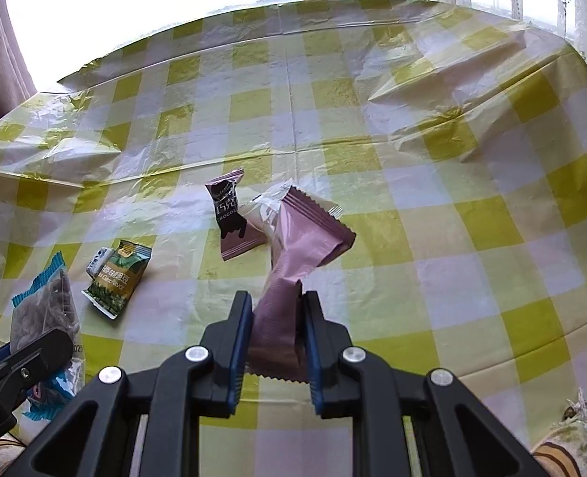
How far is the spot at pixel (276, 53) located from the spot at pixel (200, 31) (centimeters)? Around 16.0 centimeters.
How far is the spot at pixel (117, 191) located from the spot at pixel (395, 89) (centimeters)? Around 37.9 centimeters.
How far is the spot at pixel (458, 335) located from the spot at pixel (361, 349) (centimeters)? Around 12.3 centimeters.
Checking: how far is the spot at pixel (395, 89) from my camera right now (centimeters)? The spot at pixel (395, 89) sits about 31.1 centimeters away.
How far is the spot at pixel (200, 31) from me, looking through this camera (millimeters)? Estimated at 394 millimeters.
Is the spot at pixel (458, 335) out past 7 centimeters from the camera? Yes.
